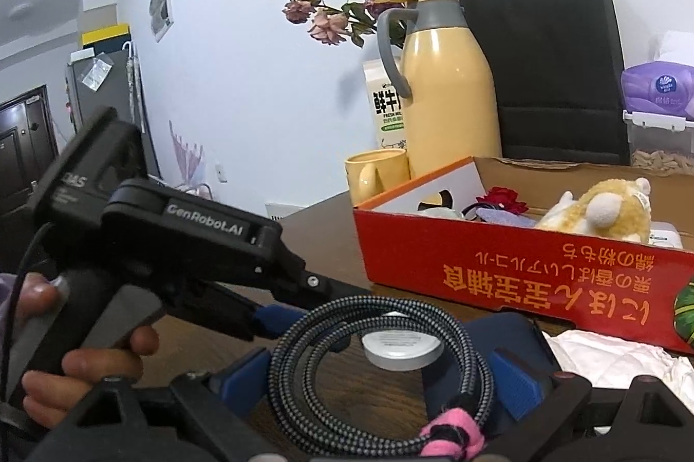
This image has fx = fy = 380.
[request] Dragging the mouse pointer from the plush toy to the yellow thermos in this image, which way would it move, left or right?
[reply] Left
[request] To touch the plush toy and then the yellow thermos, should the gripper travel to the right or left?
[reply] Left
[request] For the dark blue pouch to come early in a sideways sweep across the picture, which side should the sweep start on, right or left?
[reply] Right
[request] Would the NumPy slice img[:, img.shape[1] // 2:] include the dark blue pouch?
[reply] Yes
